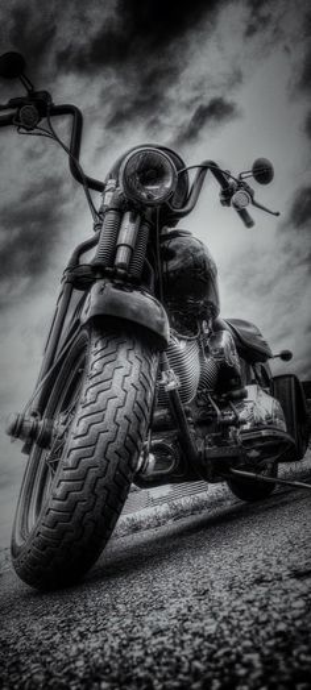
Behind the fuel tank @ <189, 278>, at a greater camera distance, sits the brake lever @ <253, 202>, by 0.9 feet.
In this photo, of the front wheel @ <83, 457> and the front fender @ <127, 308>, the more distant one is the front fender.
The estimated distance from the front wheel @ <83, 457> to the fuel tank @ <189, 278> is 2.4 feet.
Going straight from the front fender @ <127, 308> to the headlight housing @ <148, 177> covers 1.5 feet.
The surface at <48, 547> lies at a distance from the brake lever @ <253, 202> of about 4.6 feet.
From the camera's viewpoint, the farther of the surface at <48, 547> and the surface at <42, 112> is the surface at <42, 112>.
From the surface at <171, 292> to the surface at <199, 289> it is 0.3 feet.
The depth of the headlight housing @ <148, 177> is 4.3 feet.
